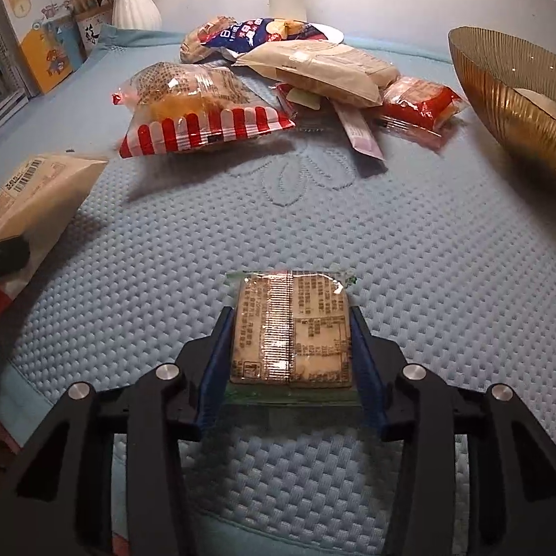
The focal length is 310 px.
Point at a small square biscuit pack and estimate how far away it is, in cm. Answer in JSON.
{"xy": [290, 326], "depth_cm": 10.4}
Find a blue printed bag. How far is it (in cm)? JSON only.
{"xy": [260, 32], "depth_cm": 24.9}
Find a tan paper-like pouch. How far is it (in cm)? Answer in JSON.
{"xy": [319, 69], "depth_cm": 17.3}
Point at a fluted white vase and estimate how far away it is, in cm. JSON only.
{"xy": [136, 3], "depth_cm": 35.5}
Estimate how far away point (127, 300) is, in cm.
13.5
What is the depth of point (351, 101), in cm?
18.1
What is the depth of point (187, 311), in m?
0.13
